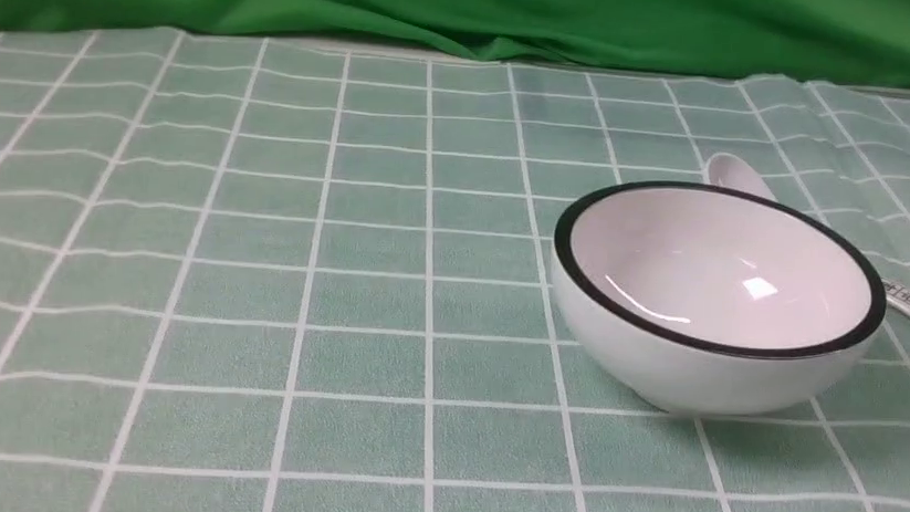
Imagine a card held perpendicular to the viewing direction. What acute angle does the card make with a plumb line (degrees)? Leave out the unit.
32
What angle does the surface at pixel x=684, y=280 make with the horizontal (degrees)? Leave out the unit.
36
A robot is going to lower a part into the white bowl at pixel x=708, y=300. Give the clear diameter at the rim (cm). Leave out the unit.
10.4
